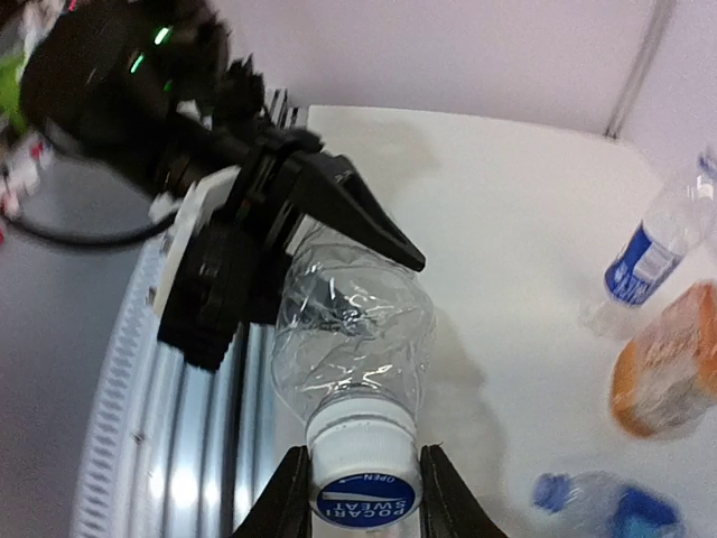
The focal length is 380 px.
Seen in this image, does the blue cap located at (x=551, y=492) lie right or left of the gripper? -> right
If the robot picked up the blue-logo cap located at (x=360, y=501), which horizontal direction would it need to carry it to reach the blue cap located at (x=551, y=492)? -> right
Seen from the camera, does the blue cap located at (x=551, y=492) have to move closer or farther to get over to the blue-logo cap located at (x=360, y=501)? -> closer
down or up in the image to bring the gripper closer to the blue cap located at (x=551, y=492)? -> down
